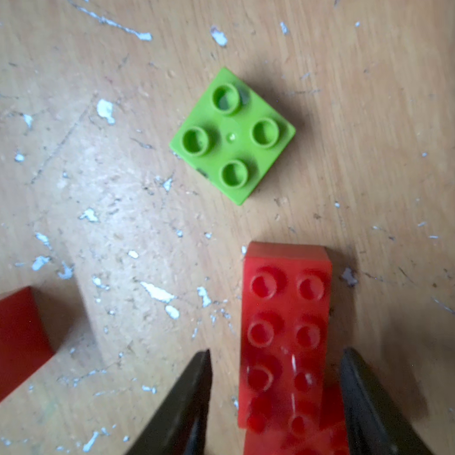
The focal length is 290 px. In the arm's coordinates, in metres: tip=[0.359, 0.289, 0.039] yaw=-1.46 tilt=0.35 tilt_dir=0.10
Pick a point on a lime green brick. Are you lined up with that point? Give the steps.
Lime green brick: pixel (232, 137)
Going straight down, the gripper lands at: (270, 352)
Gap right in the picture ≈ -0.013 m
Gap up in the picture ≈ 0.069 m
Picture right, in the arm's axes = (cos(yaw), sin(yaw)) = (cos(-1.46), sin(-1.46)) = (0.111, -0.994)
Picture up, in the arm's axes = (-sin(yaw), cos(yaw)) = (0.994, 0.111)
Move = gap right * picture right + gap up * picture up = -0.013 * (0.111, -0.994) + 0.069 * (0.994, 0.111) = (0.067, 0.021) m
Target = tip + move = (0.359, 0.289) + (0.067, 0.021) = (0.426, 0.310) m
Distance to move = sqrt(0.067^2 + 0.021^2) = 0.070 m
Lined up (within 0.02 m)? 0.070 >= 0.02, so no
